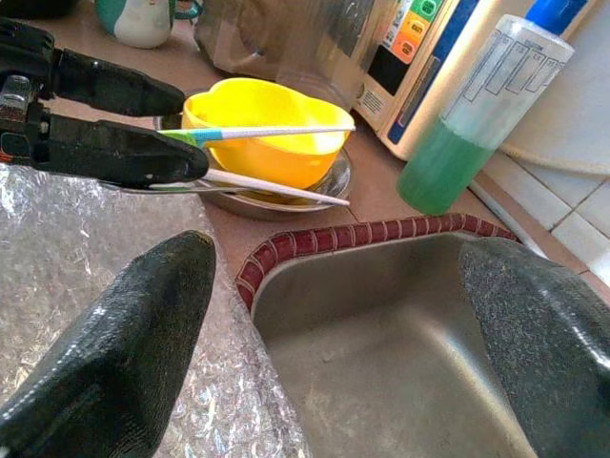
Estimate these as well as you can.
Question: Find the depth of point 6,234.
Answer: roughly 19.5 centimetres

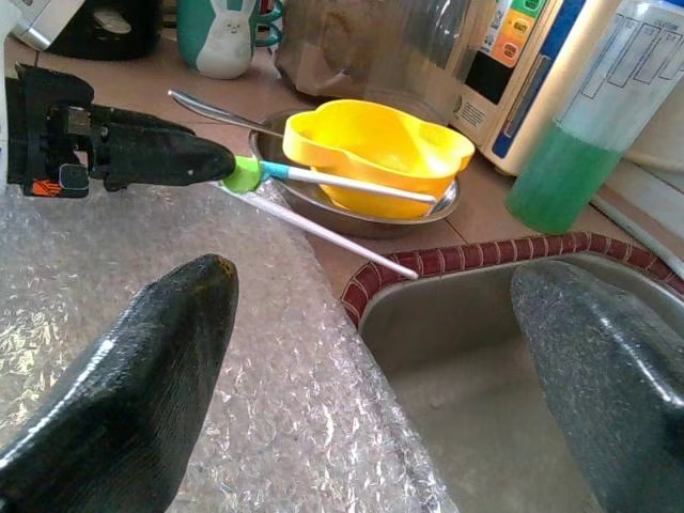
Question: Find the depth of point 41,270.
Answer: roughly 20.0 centimetres

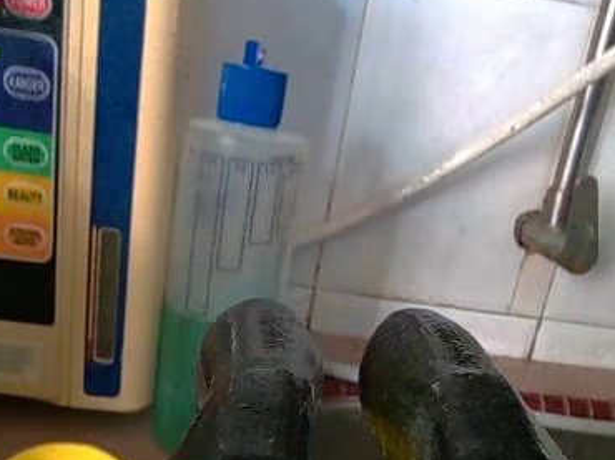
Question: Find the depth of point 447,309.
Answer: roughly 53.7 centimetres

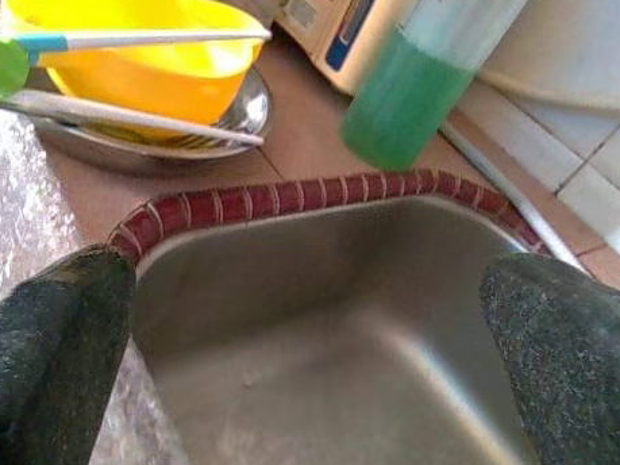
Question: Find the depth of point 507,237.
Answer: roughly 41.0 centimetres

